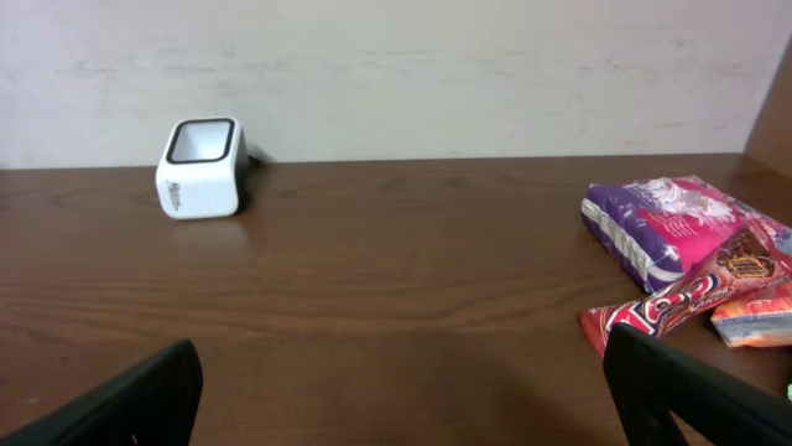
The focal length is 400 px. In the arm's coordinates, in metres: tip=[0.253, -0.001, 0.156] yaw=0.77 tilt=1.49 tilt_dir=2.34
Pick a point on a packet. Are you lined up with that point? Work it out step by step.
Packet: at (746, 265)
Spot straight below the gripper: below the image
Error right in the image ≈ 0.264 m
Error up in the image ≈ 0.182 m
Image right, in the arm's axes = (cos(yaw), sin(yaw)) = (cos(0.77), sin(0.77)) = (0.718, 0.696)
Image up, in the arm's axes = (-sin(yaw), cos(yaw)) = (-0.696, 0.718)
Move = error right × image right + error up × image up = 0.264 × (0.718, 0.696) + 0.182 × (-0.696, 0.718) = (0.063, 0.314) m
Target = tip + move = (0.253, -0.001) + (0.063, 0.314) = (0.316, 0.313) m
Distance to move = √(0.063² + 0.314²) = 0.320 m
Lined up (within 0.02 m)? 0.320 ≥ 0.02, so no
